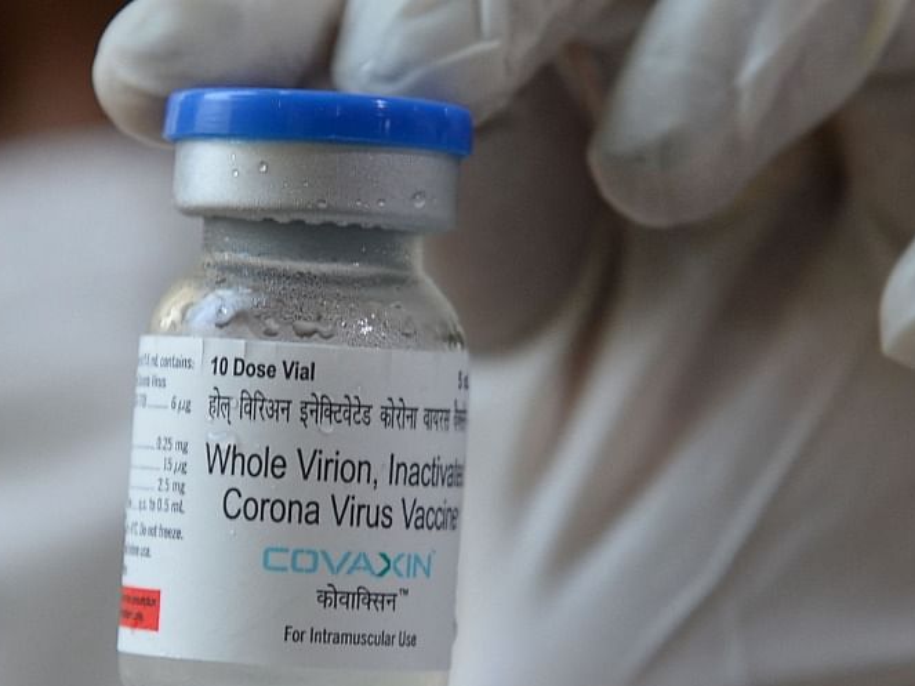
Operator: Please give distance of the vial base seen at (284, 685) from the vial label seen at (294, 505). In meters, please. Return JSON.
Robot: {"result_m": 0.013}
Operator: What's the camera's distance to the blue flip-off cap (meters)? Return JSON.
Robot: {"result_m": 0.178}
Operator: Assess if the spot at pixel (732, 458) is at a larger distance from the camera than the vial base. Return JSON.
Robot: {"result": true}
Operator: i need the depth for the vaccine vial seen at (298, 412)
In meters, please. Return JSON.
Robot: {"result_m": 0.180}
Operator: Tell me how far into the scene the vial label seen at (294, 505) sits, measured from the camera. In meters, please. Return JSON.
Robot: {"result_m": 0.179}
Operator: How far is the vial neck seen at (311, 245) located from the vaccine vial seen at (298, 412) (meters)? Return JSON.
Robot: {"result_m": 0.012}
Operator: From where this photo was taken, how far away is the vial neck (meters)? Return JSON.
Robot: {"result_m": 0.184}
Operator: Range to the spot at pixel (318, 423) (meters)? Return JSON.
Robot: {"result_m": 0.179}
